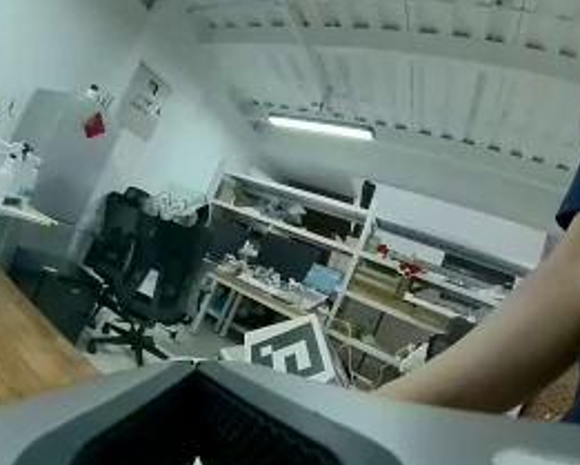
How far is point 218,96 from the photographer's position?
3659 mm

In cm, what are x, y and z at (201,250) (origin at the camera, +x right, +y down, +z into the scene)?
(-52.1, 11.1, 195.1)

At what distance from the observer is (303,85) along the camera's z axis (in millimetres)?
3505

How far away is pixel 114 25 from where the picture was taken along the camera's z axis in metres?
2.213

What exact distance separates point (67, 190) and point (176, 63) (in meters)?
1.774

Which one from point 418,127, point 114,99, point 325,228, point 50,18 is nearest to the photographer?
point 50,18

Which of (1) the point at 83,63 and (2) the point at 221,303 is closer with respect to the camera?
(1) the point at 83,63

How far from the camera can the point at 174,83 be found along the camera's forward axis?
2.943 m

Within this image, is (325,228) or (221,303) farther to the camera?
(325,228)

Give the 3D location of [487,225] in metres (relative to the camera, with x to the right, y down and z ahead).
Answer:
(2.442, -0.051, 4.112)

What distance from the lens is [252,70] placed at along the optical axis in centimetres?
346.0

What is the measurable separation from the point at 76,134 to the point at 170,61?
1.462m

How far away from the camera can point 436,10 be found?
2021 millimetres

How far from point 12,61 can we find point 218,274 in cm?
233.5

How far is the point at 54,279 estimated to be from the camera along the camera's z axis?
1409 mm

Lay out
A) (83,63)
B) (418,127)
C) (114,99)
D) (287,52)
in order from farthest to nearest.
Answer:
1. (418,127)
2. (287,52)
3. (114,99)
4. (83,63)

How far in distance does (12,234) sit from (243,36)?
257.5cm

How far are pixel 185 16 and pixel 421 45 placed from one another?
2.154 metres

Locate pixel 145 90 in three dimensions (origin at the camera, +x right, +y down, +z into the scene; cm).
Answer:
(-124.8, -129.3, 264.6)

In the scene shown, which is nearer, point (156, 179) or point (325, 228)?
point (156, 179)

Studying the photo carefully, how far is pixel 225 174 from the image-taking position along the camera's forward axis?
4.121m

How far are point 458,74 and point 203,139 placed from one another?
2609mm

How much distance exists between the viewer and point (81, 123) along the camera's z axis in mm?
1792
